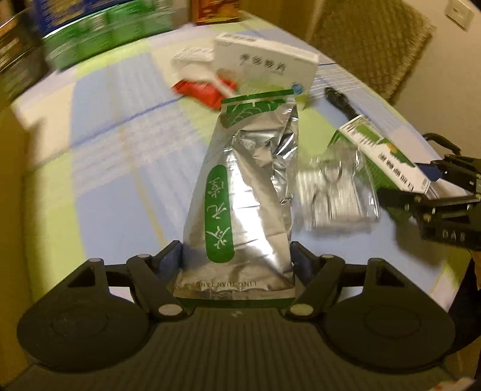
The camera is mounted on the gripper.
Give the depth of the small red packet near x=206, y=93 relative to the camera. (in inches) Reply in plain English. Around 9.4 inches.
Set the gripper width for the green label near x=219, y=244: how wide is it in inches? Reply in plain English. 0.6 inches or so.
